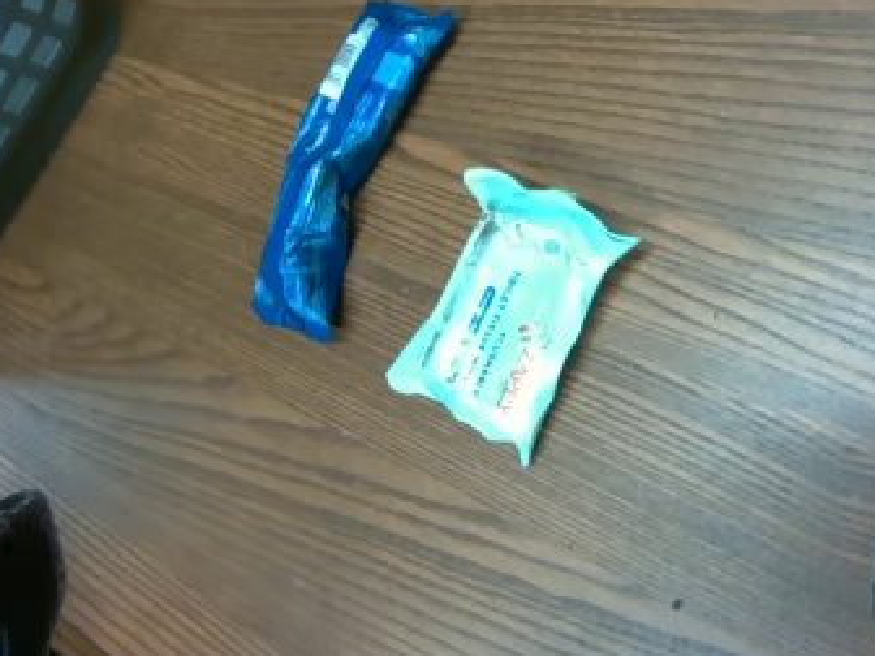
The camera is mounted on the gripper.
What is the Euclidean distance from the gripper fingertips to the teal packet @ <485, 355>? A rough figure will do. Spell it out. -> thirty centimetres
Determine how far the end effector tips are from the blue packet @ <399, 35>. A rough figure will do. Spell it out. -> thirty-eight centimetres
